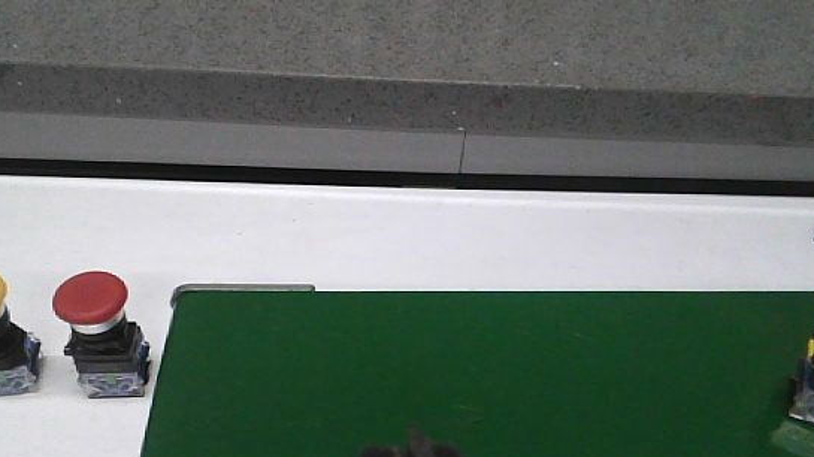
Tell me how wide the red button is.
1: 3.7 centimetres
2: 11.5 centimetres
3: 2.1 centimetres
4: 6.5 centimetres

1: 3.7 centimetres

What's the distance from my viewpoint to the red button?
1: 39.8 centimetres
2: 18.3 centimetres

1: 39.8 centimetres

